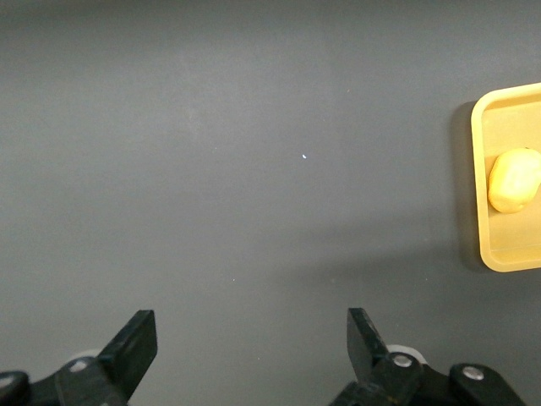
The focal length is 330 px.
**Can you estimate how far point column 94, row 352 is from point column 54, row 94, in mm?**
423 millimetres.

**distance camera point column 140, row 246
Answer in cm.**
52.4 centimetres.

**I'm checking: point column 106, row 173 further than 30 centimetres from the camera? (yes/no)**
Yes.

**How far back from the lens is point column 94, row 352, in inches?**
21.7 inches.

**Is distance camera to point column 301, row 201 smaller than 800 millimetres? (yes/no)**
Yes.

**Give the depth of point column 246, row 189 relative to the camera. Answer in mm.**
504 millimetres.

